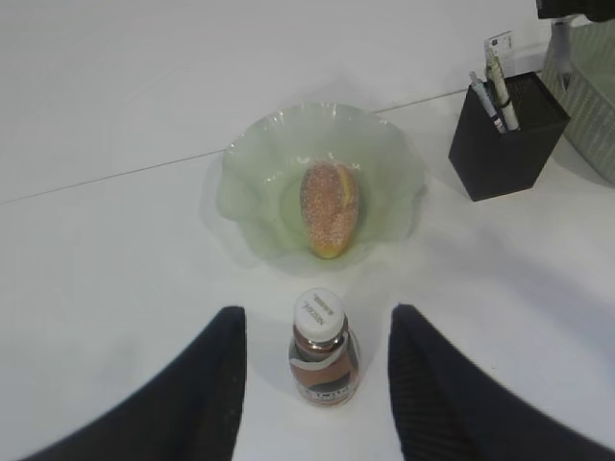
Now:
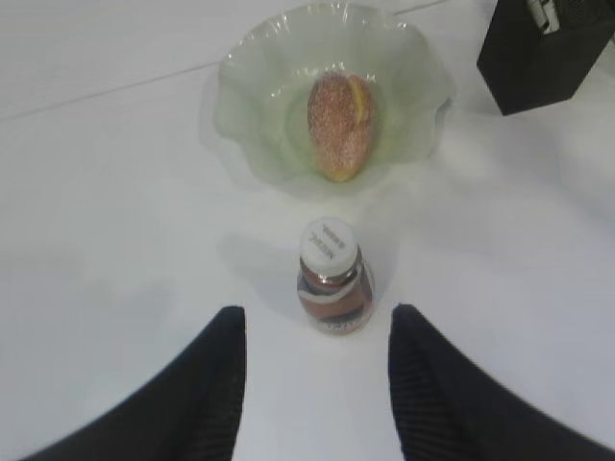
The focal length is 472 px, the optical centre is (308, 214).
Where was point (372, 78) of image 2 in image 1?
[357, 166]
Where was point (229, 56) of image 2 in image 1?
[231, 145]
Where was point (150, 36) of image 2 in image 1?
[159, 127]
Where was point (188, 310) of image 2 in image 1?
hidden
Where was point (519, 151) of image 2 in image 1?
[489, 232]
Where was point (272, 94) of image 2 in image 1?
[268, 179]
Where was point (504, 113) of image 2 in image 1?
[473, 199]
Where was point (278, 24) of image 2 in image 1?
[275, 119]
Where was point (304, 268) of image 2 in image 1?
[296, 334]
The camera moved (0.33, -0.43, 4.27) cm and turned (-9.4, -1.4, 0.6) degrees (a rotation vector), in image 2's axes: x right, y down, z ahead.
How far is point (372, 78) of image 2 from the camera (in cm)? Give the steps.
Match in image 1: (357, 166)
Lens distortion: small
Without the rotation = (357, 166) rotated by (9.4, 1.4, -0.6) degrees = (369, 85)
Disparity in y = 85 - 78 = 7 px, too small to triangulate
Depth by eye ≈ 49.6 cm
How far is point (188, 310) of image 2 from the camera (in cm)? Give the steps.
Match in image 1: hidden, so can't triangulate
Depth by eye ≈ 42.1 cm
